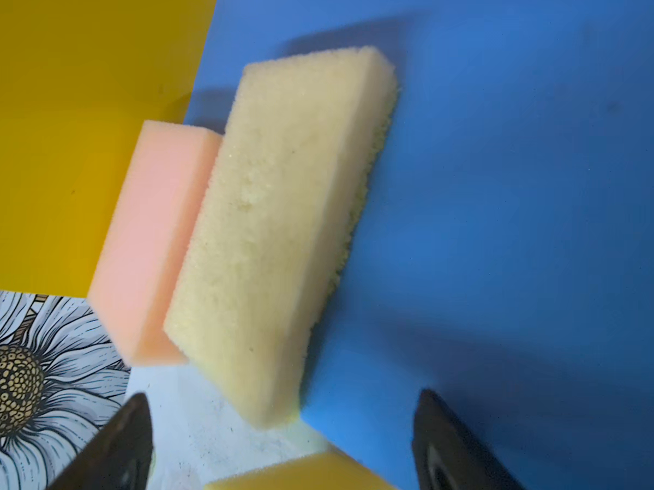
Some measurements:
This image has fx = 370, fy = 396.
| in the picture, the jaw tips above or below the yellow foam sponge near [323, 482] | above |
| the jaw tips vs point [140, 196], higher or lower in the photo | lower |
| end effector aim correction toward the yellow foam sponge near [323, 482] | 1.0 inches right; 5.2 inches down |
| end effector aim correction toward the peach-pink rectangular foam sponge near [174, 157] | 1.9 inches left; 1.1 inches up |
